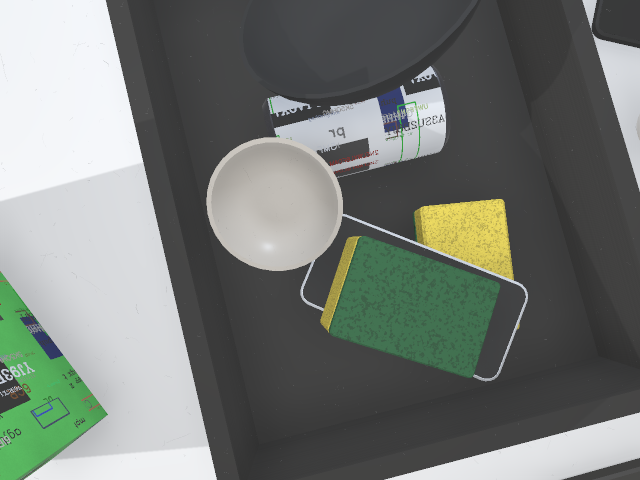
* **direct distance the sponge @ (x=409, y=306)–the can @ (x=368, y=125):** 0.120 m
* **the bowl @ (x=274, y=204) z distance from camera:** 0.294 m
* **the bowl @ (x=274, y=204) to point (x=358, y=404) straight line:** 0.169 m
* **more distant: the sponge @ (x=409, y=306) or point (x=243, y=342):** point (x=243, y=342)
